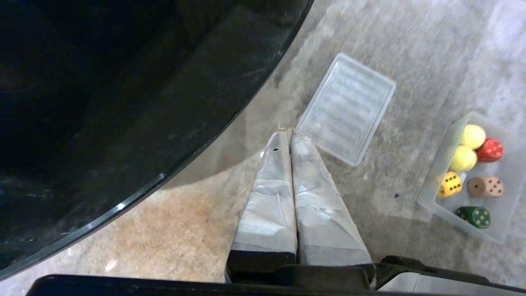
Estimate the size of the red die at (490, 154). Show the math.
Physical size: about 5.3 cm
Opposite edges: (481, 145), (497, 160)
Size in pixels = sqrt((497 - 481)^2 + (160 - 145)^2) = 22 px
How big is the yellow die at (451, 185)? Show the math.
Physical size: about 6.0 cm
Opposite edges: (447, 196), (456, 174)
Size in pixels = sqrt((456 - 447)^2 + (196 - 174)^2) = 24 px
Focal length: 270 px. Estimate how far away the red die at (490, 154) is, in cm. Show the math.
Distance = focal length * physical size / size in pixels = 270 * 5.3 / 22 = 65.0 cm
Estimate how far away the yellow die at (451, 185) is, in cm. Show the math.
Distance = focal length * physical size / size in pixels = 270 * 6.0 / 24 = 67.5 cm
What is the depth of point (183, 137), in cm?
21.7
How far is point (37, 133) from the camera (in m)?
0.211
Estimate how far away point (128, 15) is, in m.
0.239
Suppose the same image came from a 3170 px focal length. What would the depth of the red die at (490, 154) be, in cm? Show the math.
Distance = focal length * physical size / size in pixels = 3170 * 5.3 / 22 = 763.7 cm
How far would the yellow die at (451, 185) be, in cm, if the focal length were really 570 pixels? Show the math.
Distance = focal length * physical size / size in pixels = 570 * 6.0 / 24 = 142.5 cm
